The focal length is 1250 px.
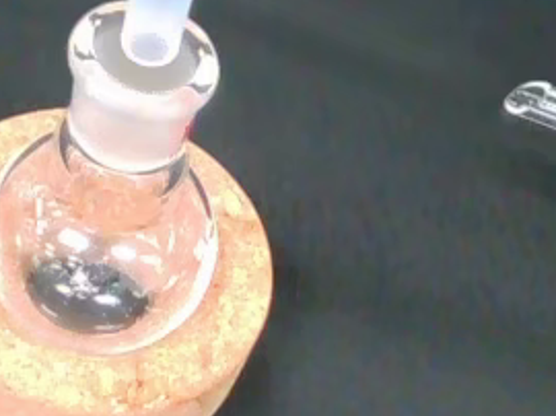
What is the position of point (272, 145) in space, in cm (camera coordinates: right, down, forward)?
(-0.1, -1.7, 34.3)

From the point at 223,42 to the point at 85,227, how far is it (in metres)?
0.118

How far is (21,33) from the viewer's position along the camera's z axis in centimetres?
34.0

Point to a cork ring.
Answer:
[87, 371]

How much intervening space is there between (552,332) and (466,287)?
2.6cm

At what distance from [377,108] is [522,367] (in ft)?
0.285

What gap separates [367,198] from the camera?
342mm

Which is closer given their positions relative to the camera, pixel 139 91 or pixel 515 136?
pixel 139 91

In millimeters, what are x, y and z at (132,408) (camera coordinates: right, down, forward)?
(-30, 41, 256)

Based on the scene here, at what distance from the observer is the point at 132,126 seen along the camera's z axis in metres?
0.226

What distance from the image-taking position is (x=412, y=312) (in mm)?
325

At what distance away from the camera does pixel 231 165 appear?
33.5 cm

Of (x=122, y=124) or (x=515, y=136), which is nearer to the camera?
(x=122, y=124)

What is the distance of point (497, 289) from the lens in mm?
336

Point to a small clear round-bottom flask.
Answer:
(101, 227)

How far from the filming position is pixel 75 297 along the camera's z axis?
260mm

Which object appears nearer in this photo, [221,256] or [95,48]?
[95,48]

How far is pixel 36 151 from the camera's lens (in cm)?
26.5

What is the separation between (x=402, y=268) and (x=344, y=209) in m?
0.023
